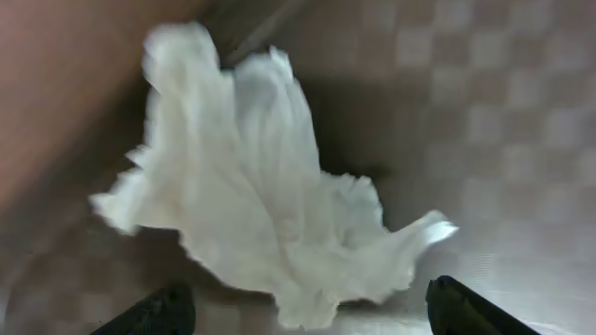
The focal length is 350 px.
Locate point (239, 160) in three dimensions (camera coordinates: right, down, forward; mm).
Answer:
(-15, -2, 91)

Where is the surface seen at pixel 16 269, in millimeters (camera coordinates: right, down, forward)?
(-106, 39, 132)

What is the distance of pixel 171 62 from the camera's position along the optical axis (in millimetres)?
85

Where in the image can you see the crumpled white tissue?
[263,184]

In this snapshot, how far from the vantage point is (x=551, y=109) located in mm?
108

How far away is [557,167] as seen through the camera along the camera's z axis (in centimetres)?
10.8

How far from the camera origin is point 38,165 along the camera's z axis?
131 mm

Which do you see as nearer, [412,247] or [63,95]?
[412,247]

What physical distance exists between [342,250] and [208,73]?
0.058 m

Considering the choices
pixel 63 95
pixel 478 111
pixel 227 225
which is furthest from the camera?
pixel 63 95

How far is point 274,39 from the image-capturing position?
120 millimetres

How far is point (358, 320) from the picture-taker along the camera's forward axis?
4.58 inches

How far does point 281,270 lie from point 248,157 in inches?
1.22

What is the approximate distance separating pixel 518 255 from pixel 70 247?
0.158 metres

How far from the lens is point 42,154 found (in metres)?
0.131

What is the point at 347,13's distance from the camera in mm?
117

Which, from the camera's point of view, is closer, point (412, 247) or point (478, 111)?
point (412, 247)

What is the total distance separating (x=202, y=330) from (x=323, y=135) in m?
0.082
